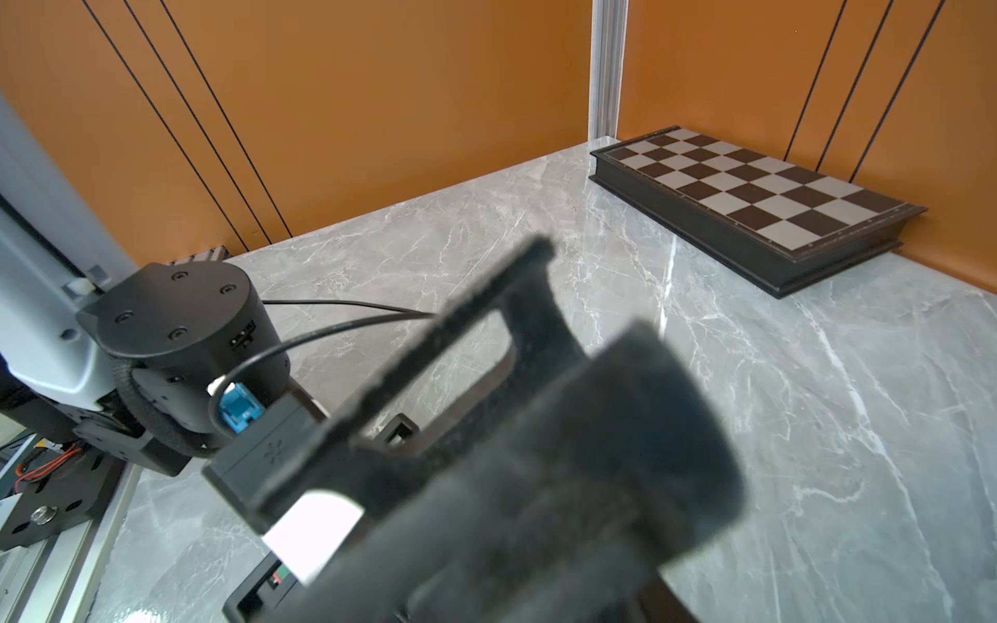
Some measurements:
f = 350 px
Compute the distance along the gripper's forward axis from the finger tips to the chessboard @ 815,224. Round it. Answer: 0.27 m.
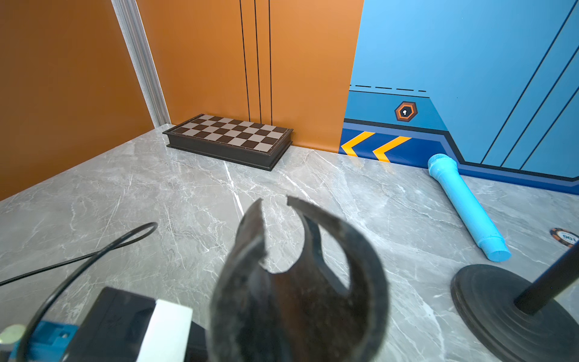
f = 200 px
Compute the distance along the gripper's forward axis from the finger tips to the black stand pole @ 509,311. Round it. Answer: 0.08 m.
